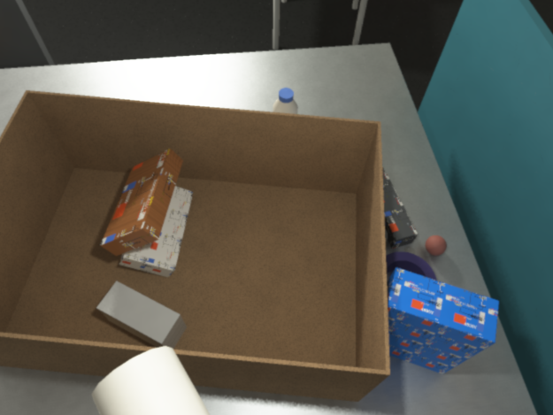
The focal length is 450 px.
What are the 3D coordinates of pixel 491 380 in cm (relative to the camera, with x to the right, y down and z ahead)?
(35.6, 28.7, 74.4)

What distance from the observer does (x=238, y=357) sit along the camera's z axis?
54.3cm

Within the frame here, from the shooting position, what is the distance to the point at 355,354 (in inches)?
29.89

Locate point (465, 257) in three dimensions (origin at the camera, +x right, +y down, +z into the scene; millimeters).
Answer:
(364, 95, 858)

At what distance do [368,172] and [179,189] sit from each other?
359 mm

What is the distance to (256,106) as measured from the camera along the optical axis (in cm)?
104.7

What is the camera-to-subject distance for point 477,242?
3.831ft

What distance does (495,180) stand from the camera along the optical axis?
3.447 ft

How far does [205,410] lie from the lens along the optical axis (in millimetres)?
435

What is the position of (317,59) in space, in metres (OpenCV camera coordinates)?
(0.104, -0.378, 1.134)

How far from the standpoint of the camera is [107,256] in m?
0.84

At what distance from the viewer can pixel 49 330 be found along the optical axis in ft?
2.53

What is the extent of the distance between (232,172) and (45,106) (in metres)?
0.35

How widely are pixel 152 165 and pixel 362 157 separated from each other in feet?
1.24

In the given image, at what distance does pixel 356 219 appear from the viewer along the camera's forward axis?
35.06 inches

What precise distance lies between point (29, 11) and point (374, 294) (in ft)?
7.98

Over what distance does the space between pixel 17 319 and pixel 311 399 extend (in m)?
0.52

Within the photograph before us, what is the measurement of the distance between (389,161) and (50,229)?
70.2 centimetres
